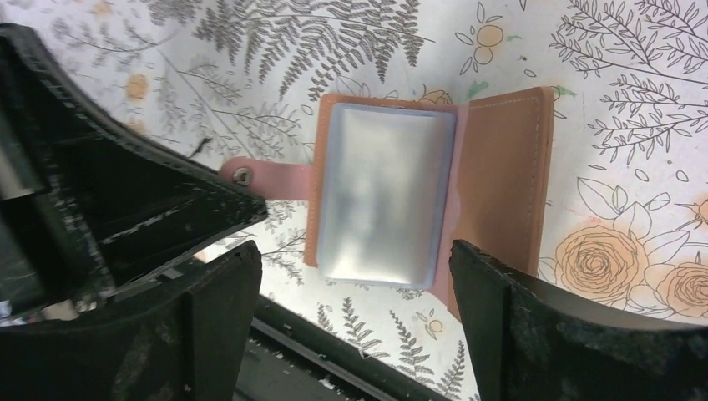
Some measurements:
sideways move to the card holder near <372, 205>: 0.9cm right.
the card holder near <372, 205> z-depth: 19.5cm.
